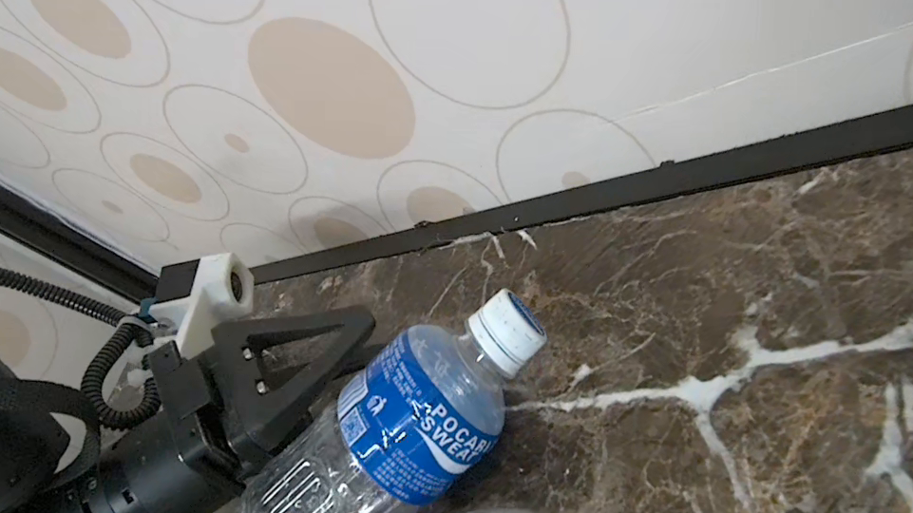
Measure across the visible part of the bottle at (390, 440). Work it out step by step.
True size ≈ 6.0 cm
Edge pixels: (342, 390), (441, 493)
Apparent size = √((441 - 342)² + (493 - 390)²) = 143 px
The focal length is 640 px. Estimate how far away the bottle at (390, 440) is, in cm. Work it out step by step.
Distance from the camera = focal length · true size / apparent size = 640 · 6.0 / 143 = 26.9 cm
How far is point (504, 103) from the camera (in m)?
0.36
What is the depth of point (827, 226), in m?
0.25
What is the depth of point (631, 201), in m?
0.35
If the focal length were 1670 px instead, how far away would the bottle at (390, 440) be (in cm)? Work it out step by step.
Distance from the camera = focal length · true size / apparent size = 1670 · 6.0 / 143 = 70.1 cm
